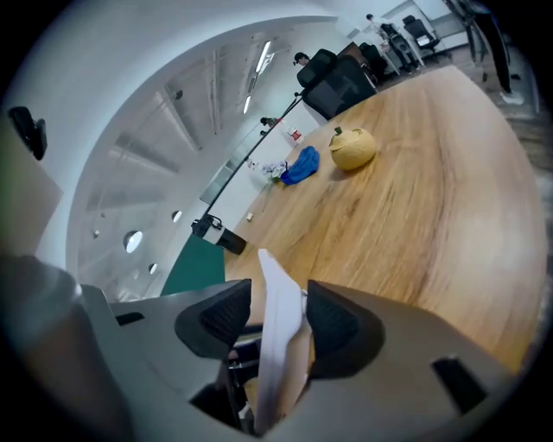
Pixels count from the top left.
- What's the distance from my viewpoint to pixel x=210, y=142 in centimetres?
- About 451 cm from the camera.
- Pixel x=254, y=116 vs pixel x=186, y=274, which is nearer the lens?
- It looks like pixel x=186, y=274 is nearer.
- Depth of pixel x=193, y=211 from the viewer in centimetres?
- About 486 cm from the camera.
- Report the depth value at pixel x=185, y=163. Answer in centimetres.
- It's 431 cm away.
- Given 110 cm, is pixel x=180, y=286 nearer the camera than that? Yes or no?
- yes
